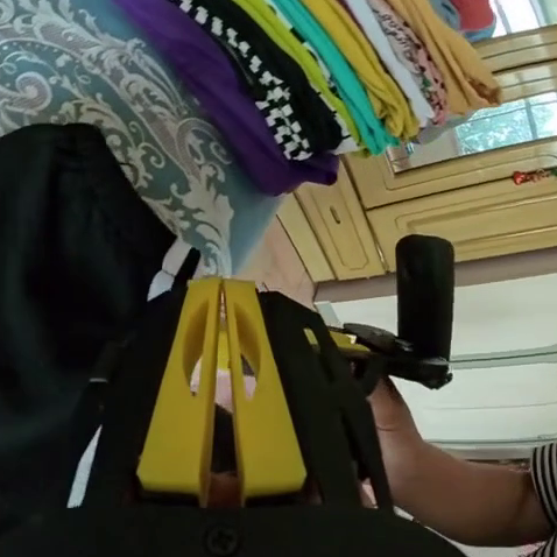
measured depth of point 127,80: 324 millimeters
less depth (point 32,94 vs point 305,36): point 32,94
closer to viewer point 309,275 vs point 37,156: point 37,156
point 515,279 depth: 1719 millimeters
d(point 515,279, point 127,80): 2140 millimeters
